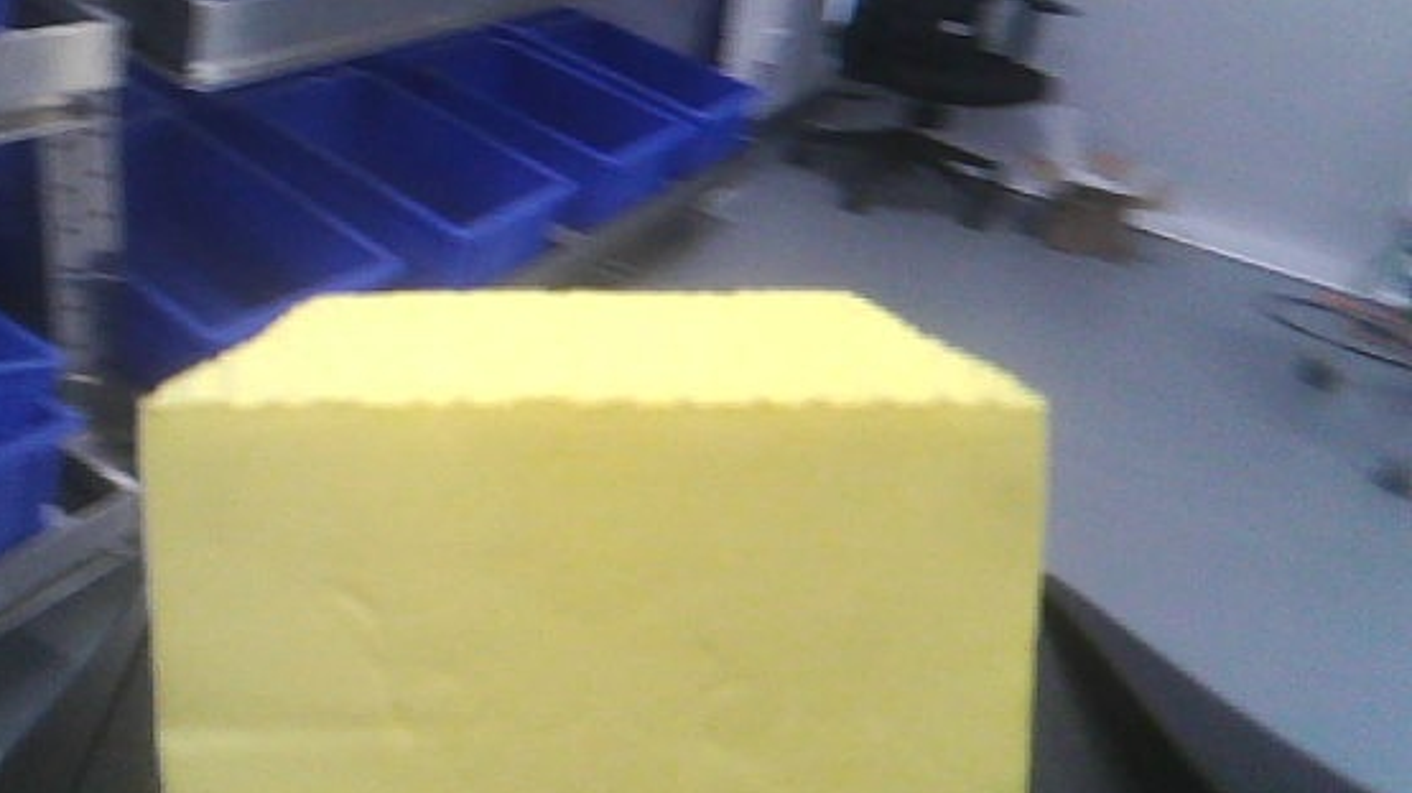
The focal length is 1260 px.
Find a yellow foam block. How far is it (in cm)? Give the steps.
Position in the image: (597, 633)
Opposite edges: (151, 633), (1036, 633)
Span in pixels = 1036 - 151 = 885 px
Actual span ≈ 5.7 cm
Distance from the camera = focal length · actual span / span in pixels = 1260 · 5.7 / 885 = 8.1 cm
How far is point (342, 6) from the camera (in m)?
1.48
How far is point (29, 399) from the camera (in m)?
1.23
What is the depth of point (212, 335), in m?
1.43
